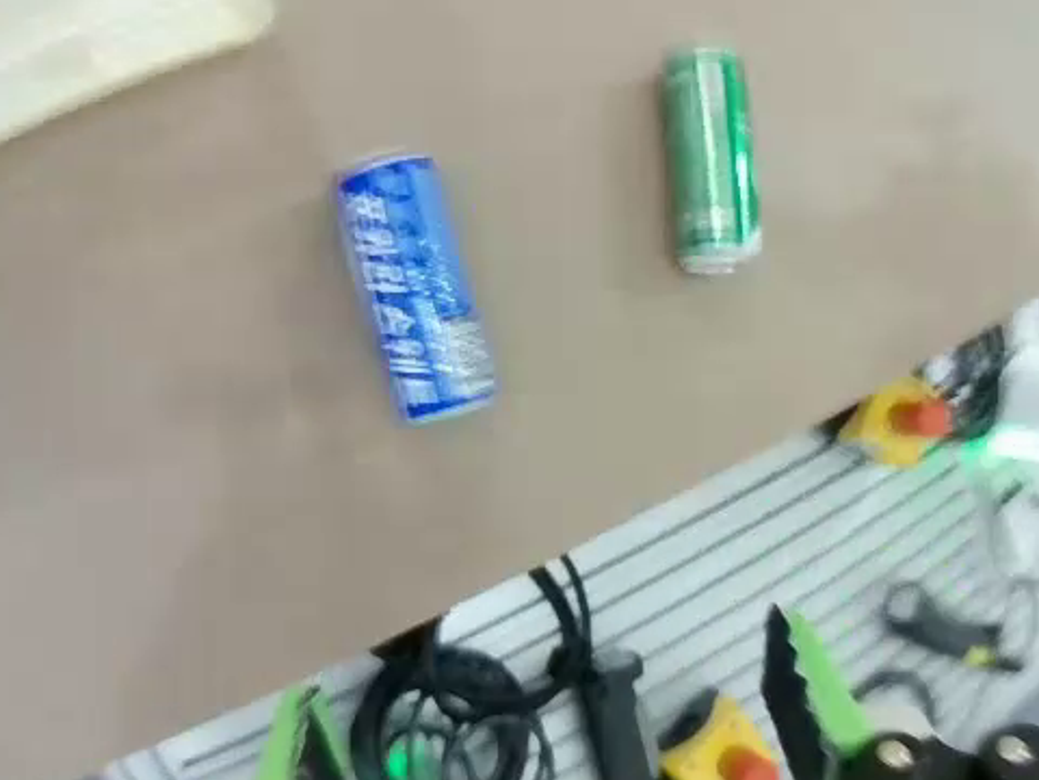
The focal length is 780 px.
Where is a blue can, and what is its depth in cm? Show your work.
Position in the image: (395, 224)
Edge pixels: (376, 158), (450, 414)
Span in the image = sqrt((450 - 376)^2 + (414 - 158)^2) = 266 px
Actual span ≈ 13.1 cm
Depth = focal length * actual span / span in the image = 780 * 13.1 / 266 = 38.4 cm
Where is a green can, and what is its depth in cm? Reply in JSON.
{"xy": [702, 76], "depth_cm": 41.9}
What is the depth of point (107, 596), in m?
0.38
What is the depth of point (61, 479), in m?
0.38
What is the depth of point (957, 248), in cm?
53.9
